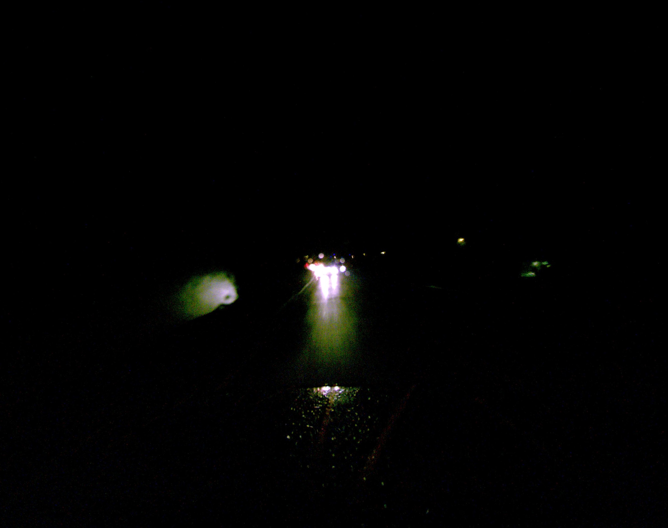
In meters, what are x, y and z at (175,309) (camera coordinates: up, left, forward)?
(-1.01, 3.79, 5.57)

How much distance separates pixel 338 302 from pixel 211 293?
483cm

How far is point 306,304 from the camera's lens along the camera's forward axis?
987 centimetres

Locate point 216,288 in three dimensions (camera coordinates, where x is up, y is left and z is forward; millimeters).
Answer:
(-770, 4115, 8118)

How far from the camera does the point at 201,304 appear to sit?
6807 mm

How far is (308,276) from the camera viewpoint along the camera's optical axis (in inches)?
1164

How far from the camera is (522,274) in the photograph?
6096cm

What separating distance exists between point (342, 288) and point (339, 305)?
5620 mm

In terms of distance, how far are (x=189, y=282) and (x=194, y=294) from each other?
1.28ft

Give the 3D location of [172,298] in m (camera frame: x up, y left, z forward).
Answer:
(-0.74, 3.80, 5.49)

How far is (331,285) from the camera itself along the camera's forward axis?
18013 mm

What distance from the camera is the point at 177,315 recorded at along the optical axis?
5.56 metres

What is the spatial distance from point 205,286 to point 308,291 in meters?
7.47

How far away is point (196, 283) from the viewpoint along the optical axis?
6.78m

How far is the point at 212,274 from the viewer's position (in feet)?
25.8

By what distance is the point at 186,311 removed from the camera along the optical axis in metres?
5.97
